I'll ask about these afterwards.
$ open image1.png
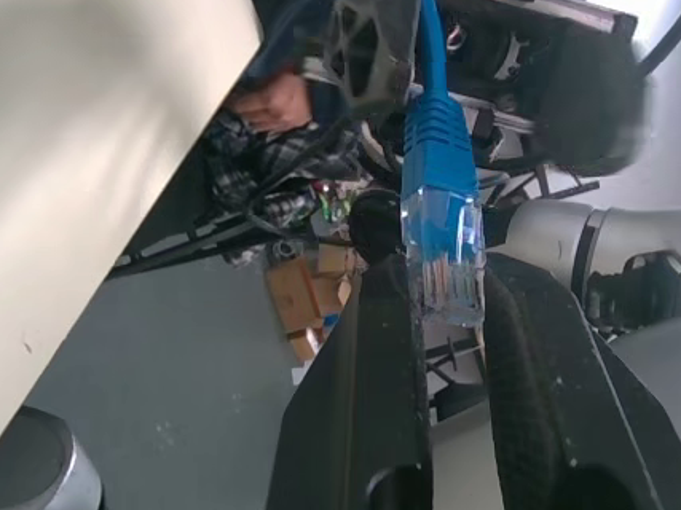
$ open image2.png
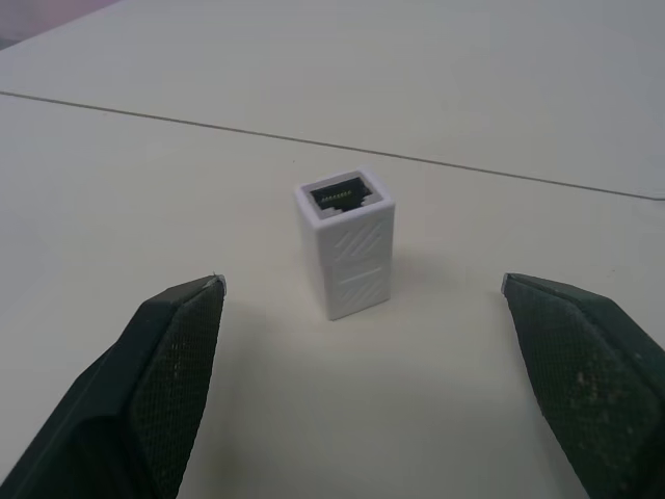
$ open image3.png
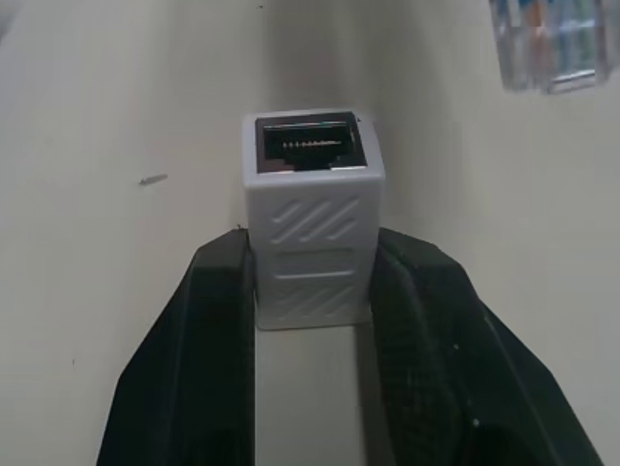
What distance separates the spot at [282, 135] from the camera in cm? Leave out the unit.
9.2
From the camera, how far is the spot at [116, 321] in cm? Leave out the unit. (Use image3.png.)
10.6
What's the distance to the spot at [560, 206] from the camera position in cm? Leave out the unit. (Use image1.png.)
33.5
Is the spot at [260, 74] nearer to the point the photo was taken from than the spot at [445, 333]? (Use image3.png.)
No.
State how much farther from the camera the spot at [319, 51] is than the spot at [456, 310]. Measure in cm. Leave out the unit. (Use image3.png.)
8.7
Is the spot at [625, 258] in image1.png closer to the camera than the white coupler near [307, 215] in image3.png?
No.
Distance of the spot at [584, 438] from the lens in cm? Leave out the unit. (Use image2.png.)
6.7
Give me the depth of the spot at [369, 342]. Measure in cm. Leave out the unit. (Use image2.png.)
10.8
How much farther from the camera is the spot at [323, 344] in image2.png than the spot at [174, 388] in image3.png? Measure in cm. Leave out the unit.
4.4
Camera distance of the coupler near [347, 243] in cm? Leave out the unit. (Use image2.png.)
9.6
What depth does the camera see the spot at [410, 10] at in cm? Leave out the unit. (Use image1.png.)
12.6
